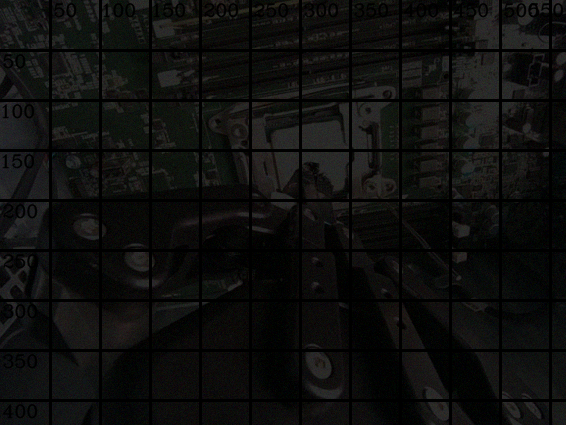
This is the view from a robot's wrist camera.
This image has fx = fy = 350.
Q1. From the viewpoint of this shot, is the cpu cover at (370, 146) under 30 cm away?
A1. Yes.

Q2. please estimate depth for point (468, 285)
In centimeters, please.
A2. ~22.2 cm.

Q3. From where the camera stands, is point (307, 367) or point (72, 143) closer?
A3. Point (307, 367).

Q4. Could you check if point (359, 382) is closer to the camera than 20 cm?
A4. Yes.

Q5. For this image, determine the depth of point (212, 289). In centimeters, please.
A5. ~24.7 cm.

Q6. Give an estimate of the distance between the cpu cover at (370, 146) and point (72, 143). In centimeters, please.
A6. ~16.9 cm.

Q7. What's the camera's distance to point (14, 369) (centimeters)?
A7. ~22.1 cm.

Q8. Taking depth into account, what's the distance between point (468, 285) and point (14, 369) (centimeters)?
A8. ~29.5 cm.

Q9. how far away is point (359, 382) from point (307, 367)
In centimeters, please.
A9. ~1.6 cm.

